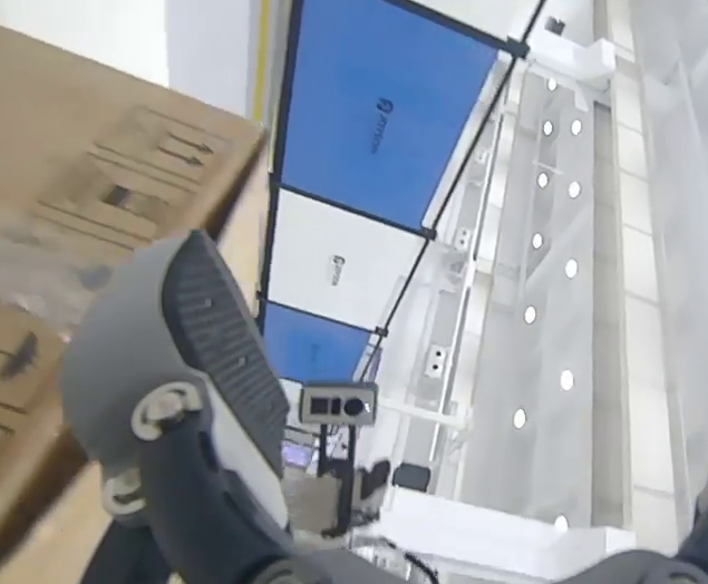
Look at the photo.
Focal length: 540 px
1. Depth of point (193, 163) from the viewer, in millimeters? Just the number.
265
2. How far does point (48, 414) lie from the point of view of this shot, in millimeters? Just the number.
202
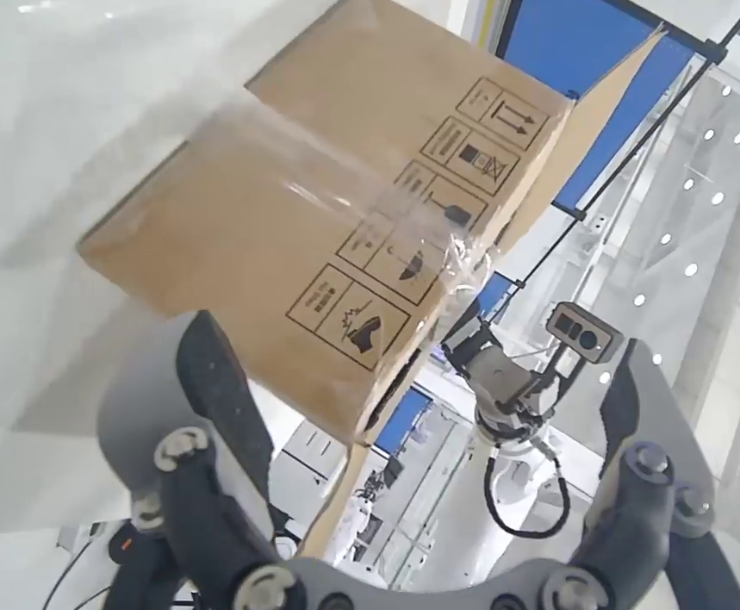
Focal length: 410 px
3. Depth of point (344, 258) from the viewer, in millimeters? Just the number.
208
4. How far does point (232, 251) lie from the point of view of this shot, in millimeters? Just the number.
210
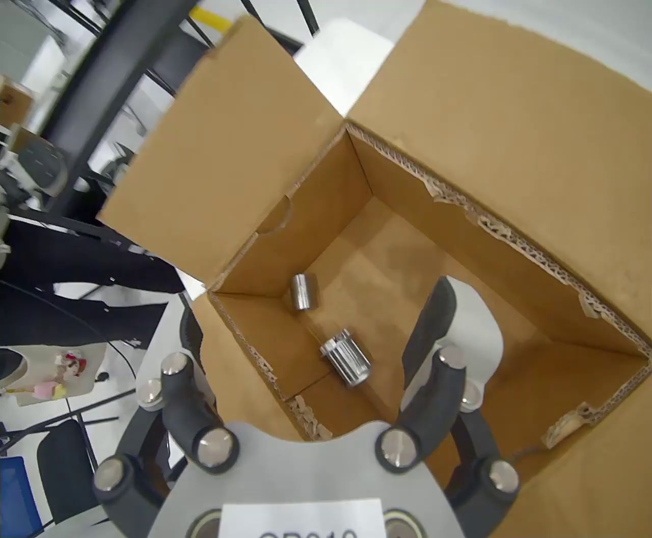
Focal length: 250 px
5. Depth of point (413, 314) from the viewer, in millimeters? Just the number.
332
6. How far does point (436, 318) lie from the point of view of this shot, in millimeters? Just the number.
89
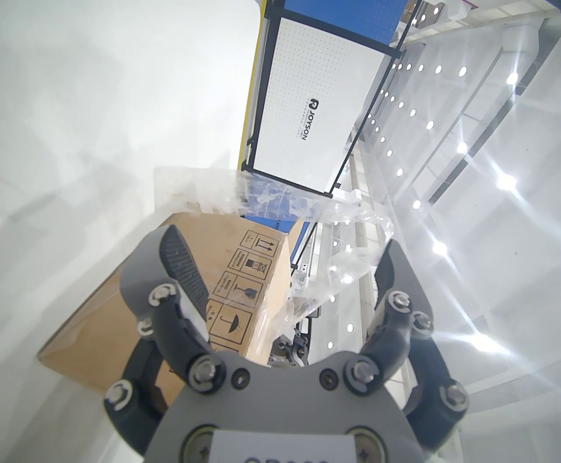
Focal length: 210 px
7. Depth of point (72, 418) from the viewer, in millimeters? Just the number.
201
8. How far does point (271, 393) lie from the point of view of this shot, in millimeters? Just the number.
56
